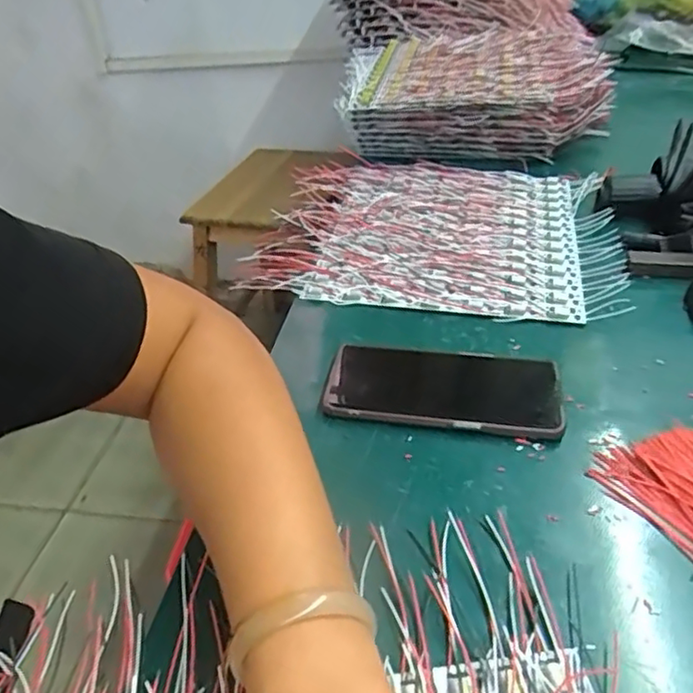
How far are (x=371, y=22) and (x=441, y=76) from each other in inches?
14.67

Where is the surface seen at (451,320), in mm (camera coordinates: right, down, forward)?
(89, -22, 528)

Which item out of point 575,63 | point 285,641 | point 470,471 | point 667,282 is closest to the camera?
point 285,641

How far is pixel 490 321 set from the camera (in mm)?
520

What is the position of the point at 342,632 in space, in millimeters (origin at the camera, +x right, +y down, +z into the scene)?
(-1, 111, 243)

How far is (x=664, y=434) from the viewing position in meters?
0.40

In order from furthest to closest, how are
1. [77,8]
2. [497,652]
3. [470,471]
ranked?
[77,8], [470,471], [497,652]

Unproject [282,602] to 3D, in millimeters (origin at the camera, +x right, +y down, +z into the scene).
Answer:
(-25, 102, 248)

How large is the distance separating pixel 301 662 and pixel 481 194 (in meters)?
0.56

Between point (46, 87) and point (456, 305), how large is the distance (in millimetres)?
1430

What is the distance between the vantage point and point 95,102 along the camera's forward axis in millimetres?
1540

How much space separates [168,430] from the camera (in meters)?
0.31

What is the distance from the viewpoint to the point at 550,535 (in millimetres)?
358

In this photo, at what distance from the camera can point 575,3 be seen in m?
1.05

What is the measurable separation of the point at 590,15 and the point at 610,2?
0.04 meters

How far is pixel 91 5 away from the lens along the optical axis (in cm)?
140.9

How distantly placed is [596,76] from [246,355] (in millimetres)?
641

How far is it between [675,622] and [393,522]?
0.15 m

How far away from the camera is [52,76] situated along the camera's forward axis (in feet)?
4.97

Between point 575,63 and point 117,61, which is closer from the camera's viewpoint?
point 575,63

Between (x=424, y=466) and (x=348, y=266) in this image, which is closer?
(x=424, y=466)

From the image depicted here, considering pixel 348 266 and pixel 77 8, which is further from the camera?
pixel 77 8

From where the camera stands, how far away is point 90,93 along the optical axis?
1532mm
